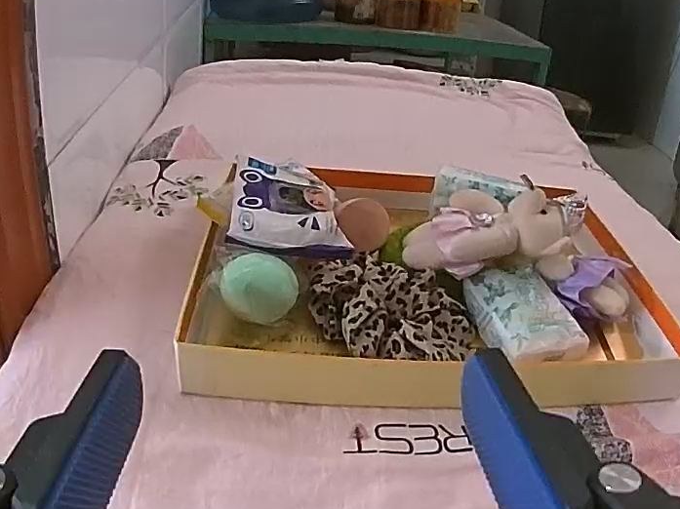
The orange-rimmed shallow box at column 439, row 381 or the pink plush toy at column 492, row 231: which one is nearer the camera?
the orange-rimmed shallow box

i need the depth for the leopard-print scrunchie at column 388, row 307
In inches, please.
approx. 13.3 inches

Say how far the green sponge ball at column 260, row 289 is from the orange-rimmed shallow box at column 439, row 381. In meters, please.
approx. 0.108 meters

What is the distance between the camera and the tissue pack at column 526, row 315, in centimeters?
approx. 32.3 centimeters

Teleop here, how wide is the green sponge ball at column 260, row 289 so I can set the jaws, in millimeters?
approx. 47 millimeters

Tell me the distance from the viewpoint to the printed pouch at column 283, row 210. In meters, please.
approx. 0.361 meters

